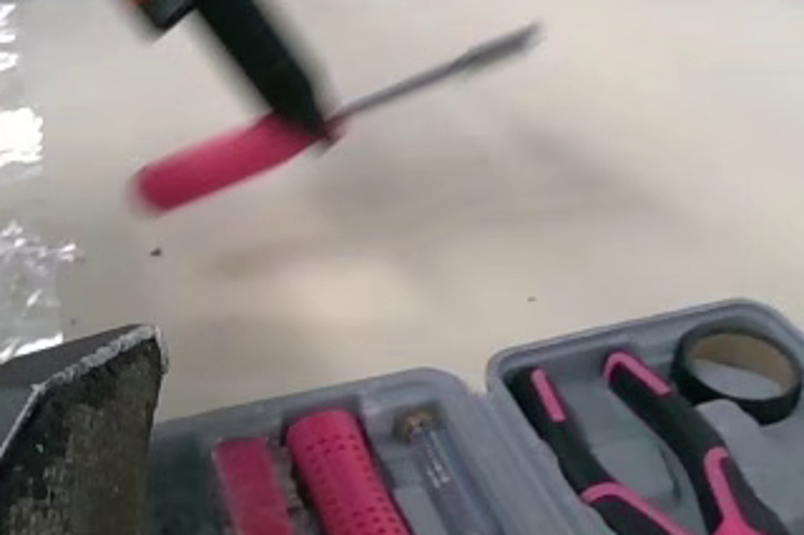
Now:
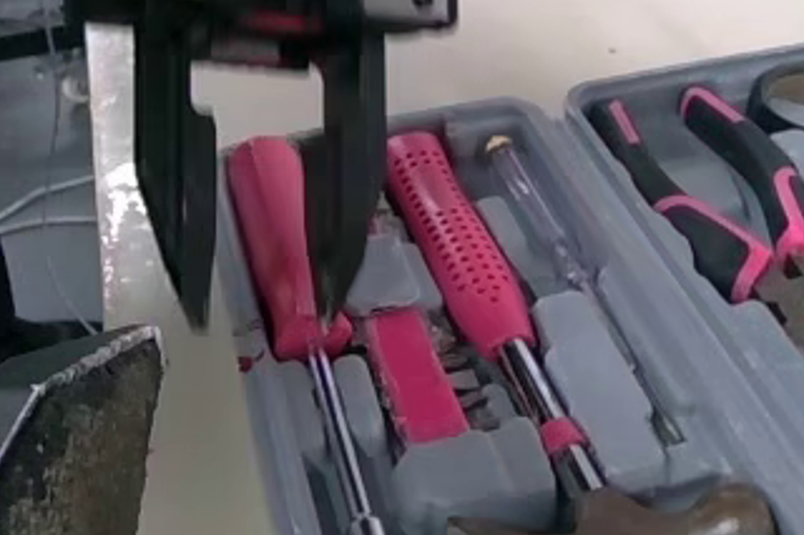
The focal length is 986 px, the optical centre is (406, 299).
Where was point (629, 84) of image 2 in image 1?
[551, 349]
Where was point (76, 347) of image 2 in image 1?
on the gripper
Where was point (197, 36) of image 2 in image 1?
hidden
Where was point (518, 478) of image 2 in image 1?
out of view
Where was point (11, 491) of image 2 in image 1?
on the gripper
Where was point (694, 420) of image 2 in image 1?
out of view
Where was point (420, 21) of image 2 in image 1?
moved
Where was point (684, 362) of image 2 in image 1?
out of view
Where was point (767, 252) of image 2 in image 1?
out of view
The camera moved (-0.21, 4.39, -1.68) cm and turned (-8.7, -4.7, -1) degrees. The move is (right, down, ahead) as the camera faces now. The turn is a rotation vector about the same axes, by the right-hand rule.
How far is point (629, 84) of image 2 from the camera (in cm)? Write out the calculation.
In image 1: (551, 349)
Lens distortion: small
With the camera's turn undone = (551, 349) rotated by (8.7, 4.7, 1) degrees = (636, 202)
Parallax in y = 202 - 84 = 118 px
Pixels from centre = 202 - 299 = -97 px
Depth = (focal length * move down - pixels from centre * move ahead) / parallax = (986 * 4.39 - (-97) * (-1.68)) / 118 = (4328.54 - 162.96) / 118 = 4165.58 / 118 = 35.3 cm
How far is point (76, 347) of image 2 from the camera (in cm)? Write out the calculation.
In image 1: it moves with the camera, so can't triangulate
Estimated depth ~ 8.8 cm
